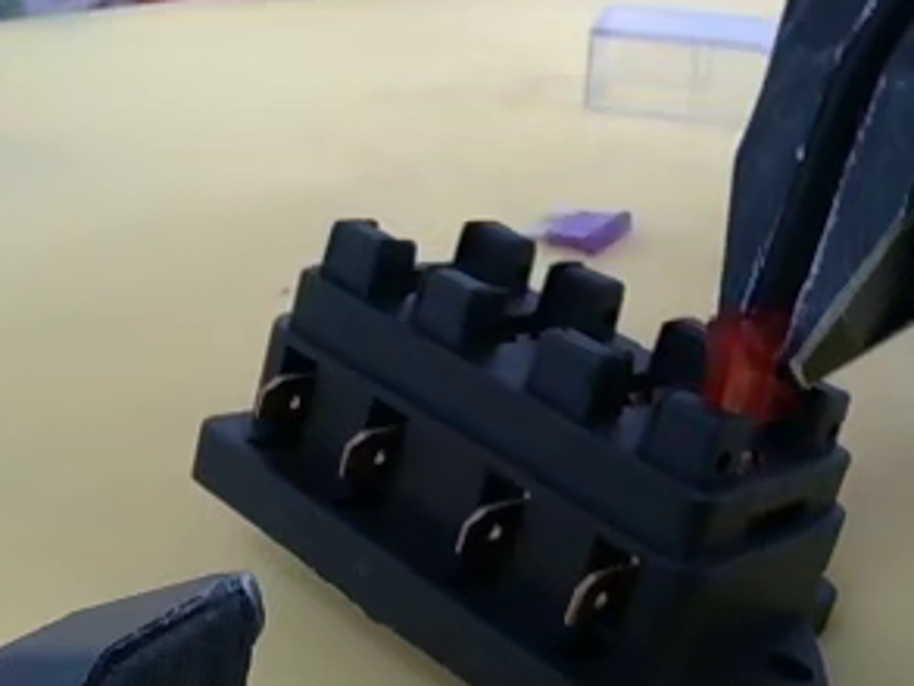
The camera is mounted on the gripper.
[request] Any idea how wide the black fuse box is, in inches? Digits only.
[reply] 1.6
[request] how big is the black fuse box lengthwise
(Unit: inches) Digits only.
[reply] 3.0
